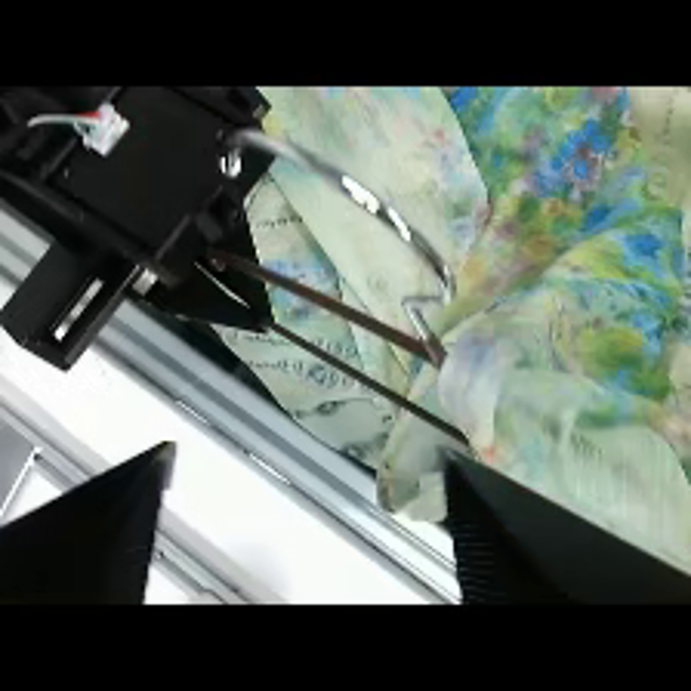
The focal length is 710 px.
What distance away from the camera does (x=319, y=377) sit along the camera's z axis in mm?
452

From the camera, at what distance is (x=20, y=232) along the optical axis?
52.8 centimetres

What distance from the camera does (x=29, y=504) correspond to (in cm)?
55.8

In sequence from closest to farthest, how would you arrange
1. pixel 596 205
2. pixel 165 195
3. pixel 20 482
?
1. pixel 165 195
2. pixel 596 205
3. pixel 20 482

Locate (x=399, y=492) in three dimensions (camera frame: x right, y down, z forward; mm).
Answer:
(59, 65, 422)

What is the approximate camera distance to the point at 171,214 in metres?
0.250

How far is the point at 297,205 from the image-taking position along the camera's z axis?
17.04 inches

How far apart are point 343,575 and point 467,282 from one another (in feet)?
0.692

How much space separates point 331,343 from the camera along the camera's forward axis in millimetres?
444

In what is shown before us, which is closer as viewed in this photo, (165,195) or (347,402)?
(165,195)

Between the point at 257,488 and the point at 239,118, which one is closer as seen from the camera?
the point at 239,118

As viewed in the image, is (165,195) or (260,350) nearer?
(165,195)

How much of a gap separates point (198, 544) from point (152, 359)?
0.452 feet

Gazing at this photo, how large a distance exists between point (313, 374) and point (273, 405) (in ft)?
0.138

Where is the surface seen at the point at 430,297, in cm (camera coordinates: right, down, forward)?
(7.8, -5.1, 42.1)

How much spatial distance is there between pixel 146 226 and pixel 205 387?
0.835 feet

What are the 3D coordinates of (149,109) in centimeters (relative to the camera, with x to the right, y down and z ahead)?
(-5.3, -9.6, 24.9)

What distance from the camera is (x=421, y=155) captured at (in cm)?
41.3

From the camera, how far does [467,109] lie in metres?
0.404

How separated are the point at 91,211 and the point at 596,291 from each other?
0.228m

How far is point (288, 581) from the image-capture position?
491 millimetres

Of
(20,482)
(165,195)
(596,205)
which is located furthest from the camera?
(20,482)

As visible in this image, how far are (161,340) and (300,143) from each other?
0.167 m
